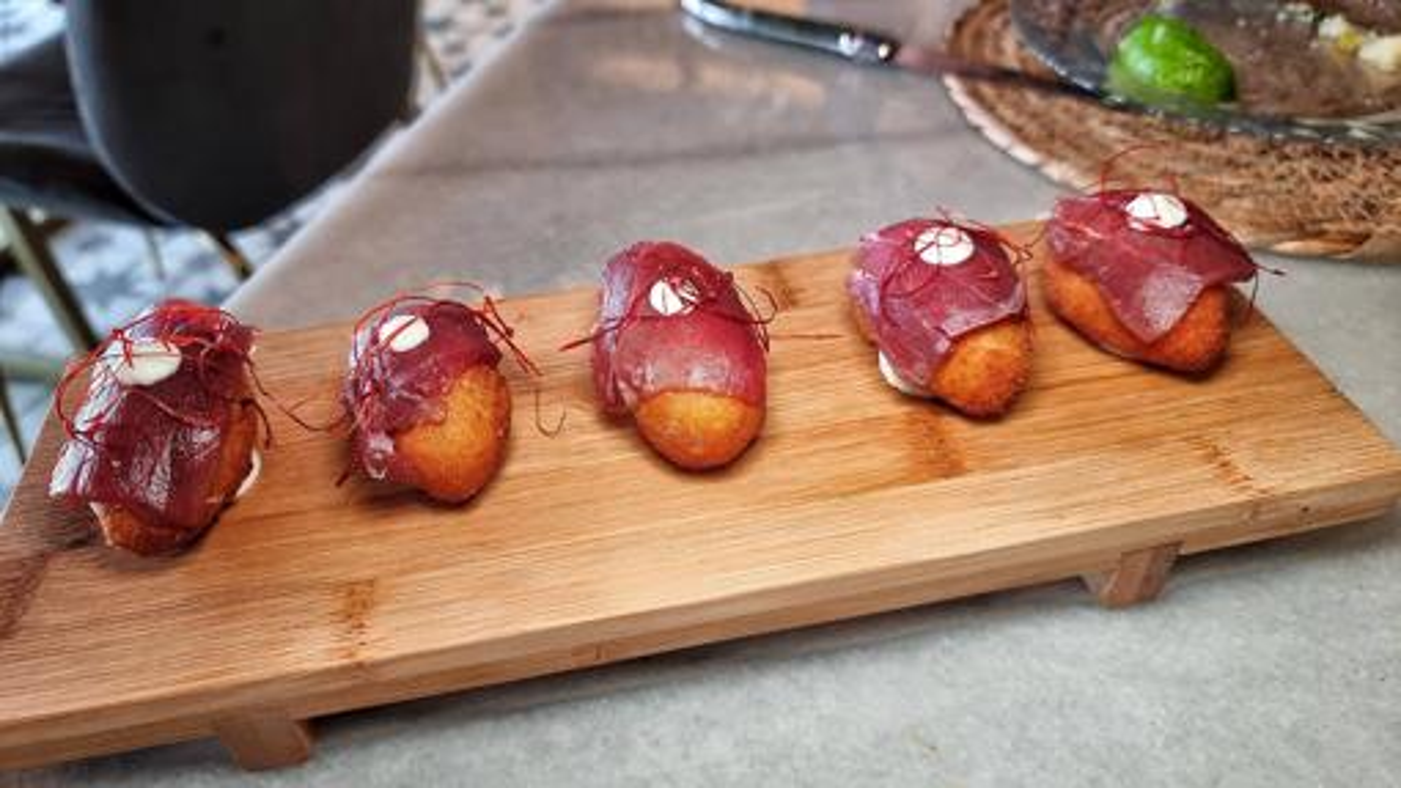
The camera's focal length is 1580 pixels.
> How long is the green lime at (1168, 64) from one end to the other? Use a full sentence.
The length of the green lime at (1168, 64) is about 4.1 cm.
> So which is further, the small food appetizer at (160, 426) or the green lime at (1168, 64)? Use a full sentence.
Between the small food appetizer at (160, 426) and the green lime at (1168, 64), the object deeper in the scene is the green lime.
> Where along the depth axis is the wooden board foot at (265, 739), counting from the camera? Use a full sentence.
From the lens, the wooden board foot at (265, 739) is about 35.9 cm away.
